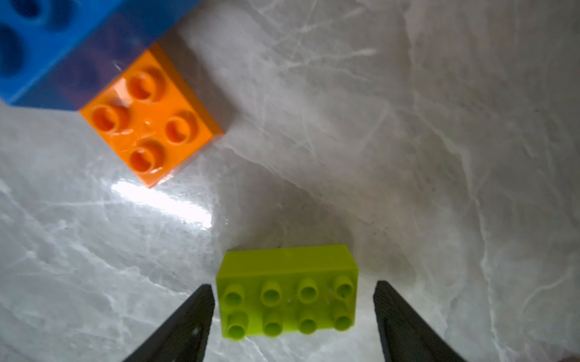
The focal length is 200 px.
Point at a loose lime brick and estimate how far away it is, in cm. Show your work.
Location: (287, 302)
Endpoints: (217, 296), (357, 287)
Span in the image = sqrt((357 - 217)^2 + (296 - 287)^2) = 140 px
Real span: about 6.3 cm
Depth = focal length * real span / span in the image = 200 * 6.3 / 140 = 9.0 cm
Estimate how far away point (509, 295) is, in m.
0.13
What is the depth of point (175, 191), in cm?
9.7
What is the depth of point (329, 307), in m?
0.09
